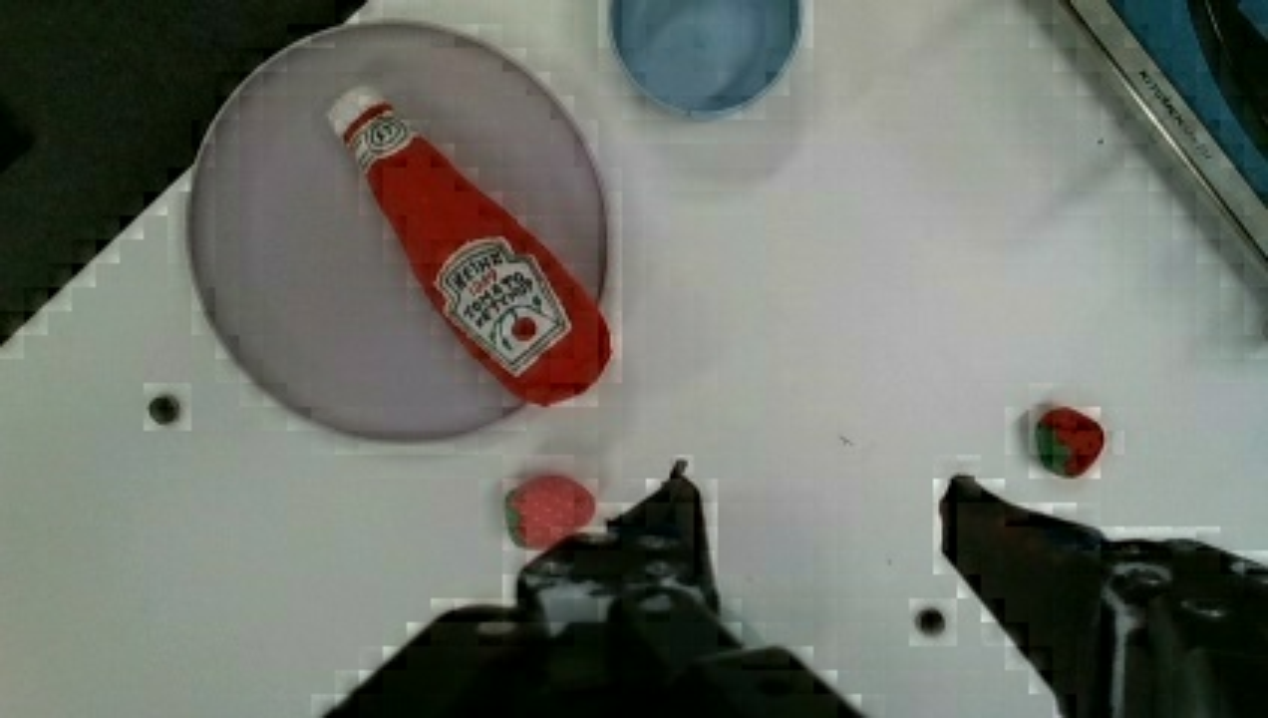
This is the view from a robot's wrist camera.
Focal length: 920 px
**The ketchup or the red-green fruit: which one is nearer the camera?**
The ketchup.

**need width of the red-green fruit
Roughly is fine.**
4 cm.

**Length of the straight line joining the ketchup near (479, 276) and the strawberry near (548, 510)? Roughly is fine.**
15 cm.

